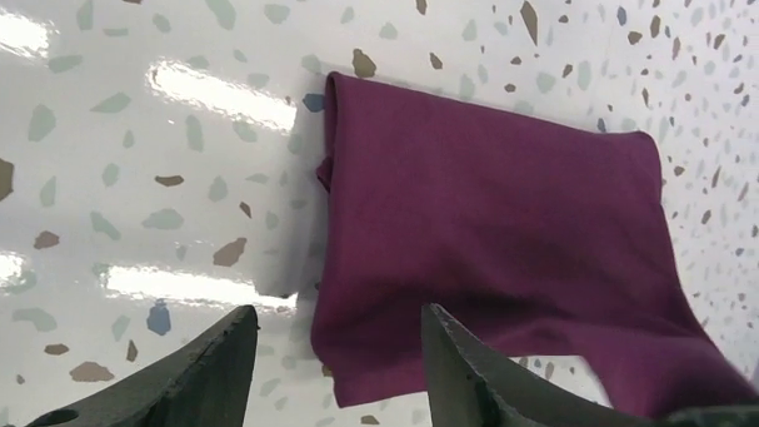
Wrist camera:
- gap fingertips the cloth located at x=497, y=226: 212 mm
